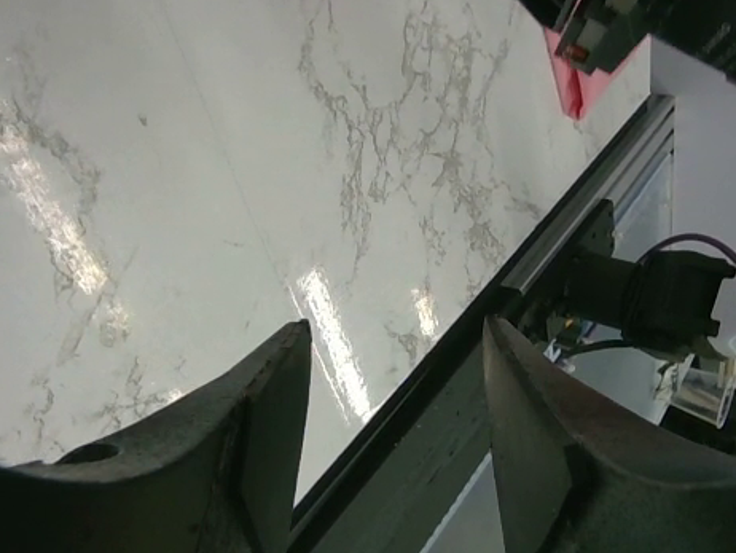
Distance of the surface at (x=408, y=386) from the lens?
roughly 44 centimeters

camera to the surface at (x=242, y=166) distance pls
roughly 28 centimeters

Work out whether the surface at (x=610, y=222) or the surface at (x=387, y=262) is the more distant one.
the surface at (x=610, y=222)

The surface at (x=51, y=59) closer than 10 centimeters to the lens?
no

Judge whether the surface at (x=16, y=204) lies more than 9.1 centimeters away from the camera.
yes

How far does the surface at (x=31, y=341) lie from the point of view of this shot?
roughly 23 centimeters

